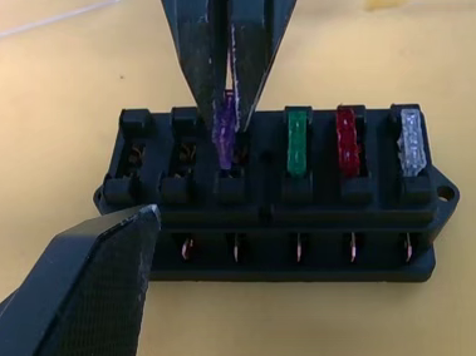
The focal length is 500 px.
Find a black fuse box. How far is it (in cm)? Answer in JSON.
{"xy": [253, 221], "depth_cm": 12.8}
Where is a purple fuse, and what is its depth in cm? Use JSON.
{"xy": [224, 127], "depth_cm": 12.6}
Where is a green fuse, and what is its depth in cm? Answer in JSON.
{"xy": [297, 119], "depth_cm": 13.1}
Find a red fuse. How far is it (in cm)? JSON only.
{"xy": [344, 117], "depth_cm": 13.0}
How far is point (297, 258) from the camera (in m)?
0.137
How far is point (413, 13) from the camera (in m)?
0.197
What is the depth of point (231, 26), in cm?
11.2
